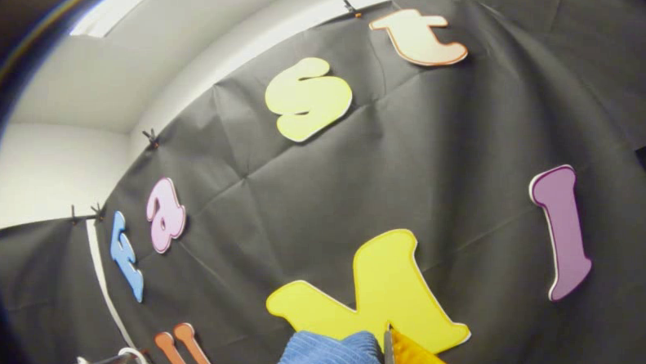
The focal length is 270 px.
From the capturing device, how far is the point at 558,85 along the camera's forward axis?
0.37m

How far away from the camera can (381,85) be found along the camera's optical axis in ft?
1.85

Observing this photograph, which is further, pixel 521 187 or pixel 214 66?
pixel 214 66

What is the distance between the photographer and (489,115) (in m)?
0.44

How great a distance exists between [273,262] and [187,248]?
0.29m

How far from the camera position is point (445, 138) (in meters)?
0.47

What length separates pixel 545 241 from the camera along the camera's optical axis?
33.4 centimetres

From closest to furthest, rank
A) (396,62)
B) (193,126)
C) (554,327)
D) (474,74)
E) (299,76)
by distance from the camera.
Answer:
1. (554,327)
2. (474,74)
3. (396,62)
4. (299,76)
5. (193,126)

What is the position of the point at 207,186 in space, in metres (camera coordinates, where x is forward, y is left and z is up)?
(0.665, 0.315, 0.001)

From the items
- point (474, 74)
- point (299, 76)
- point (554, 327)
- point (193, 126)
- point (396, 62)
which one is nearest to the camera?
point (554, 327)

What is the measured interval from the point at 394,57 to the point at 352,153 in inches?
12.02

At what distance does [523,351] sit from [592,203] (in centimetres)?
39.1

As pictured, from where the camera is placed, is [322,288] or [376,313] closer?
[376,313]

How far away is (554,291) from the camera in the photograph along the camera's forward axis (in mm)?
305

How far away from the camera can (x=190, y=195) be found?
679 millimetres

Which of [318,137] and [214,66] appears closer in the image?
[318,137]

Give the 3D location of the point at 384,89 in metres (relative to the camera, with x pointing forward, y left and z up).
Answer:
(0.559, -0.128, 0.247)

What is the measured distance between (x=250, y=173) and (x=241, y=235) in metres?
0.17

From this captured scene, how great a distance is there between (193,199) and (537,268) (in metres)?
0.83

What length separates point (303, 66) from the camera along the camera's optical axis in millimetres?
671

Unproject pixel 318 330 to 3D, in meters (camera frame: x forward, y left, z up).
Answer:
(0.454, 0.022, -0.339)

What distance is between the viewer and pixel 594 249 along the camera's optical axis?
298mm

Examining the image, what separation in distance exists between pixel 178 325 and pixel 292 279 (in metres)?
0.48
